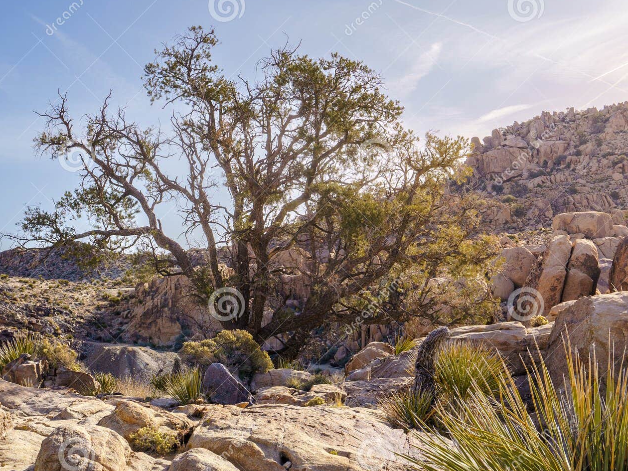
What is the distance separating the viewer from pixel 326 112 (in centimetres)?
1802

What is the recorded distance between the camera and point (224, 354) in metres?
14.8

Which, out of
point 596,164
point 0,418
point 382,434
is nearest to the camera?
point 0,418

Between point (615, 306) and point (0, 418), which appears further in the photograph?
point (615, 306)

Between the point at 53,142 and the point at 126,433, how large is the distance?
14.3 m

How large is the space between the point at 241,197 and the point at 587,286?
1541 cm

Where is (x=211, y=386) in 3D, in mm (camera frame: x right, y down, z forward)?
(-2279, 3357, 11613)

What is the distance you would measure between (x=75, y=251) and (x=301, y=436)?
1421 centimetres

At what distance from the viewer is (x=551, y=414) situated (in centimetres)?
382

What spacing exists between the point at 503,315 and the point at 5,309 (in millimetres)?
24019

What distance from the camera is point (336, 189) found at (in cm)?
1709

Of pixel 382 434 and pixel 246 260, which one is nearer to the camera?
pixel 382 434

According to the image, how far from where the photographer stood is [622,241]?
20919 millimetres

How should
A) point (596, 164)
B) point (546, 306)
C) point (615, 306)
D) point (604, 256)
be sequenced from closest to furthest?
1. point (615, 306)
2. point (546, 306)
3. point (604, 256)
4. point (596, 164)

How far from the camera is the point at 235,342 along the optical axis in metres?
15.2

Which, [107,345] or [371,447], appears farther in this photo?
[107,345]

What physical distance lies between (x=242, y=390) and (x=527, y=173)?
208 feet

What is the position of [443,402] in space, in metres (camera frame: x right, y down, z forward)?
(2.03, 2.62, 8.27)

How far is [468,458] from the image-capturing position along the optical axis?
3806mm

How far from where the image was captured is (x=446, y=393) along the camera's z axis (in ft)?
27.6

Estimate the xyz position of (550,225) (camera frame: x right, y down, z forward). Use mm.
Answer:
(21985, -922, 49556)

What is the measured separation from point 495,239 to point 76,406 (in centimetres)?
1478

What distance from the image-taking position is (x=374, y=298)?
60.0ft
